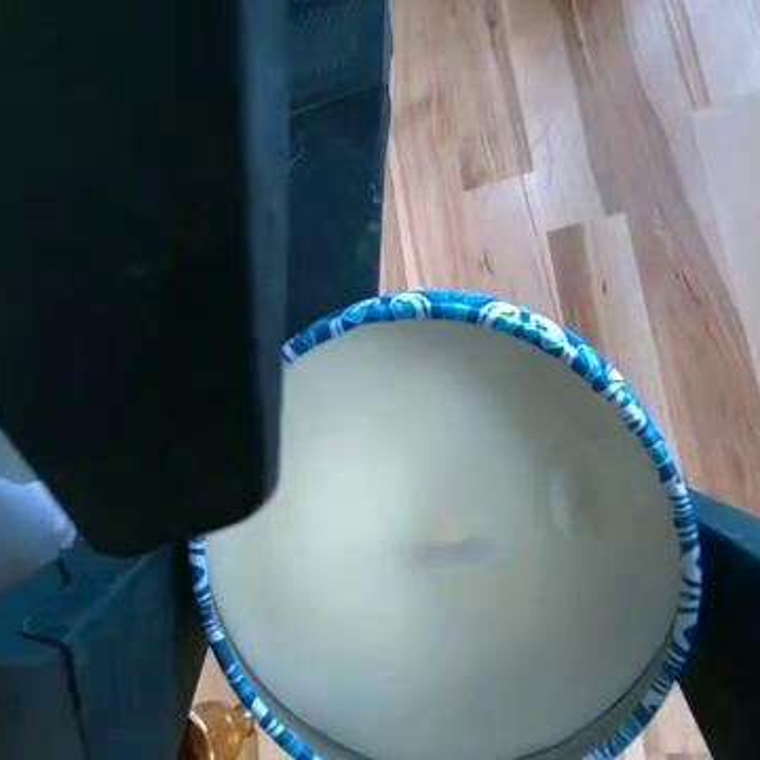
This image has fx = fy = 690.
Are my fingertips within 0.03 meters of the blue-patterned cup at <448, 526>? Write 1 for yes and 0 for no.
1
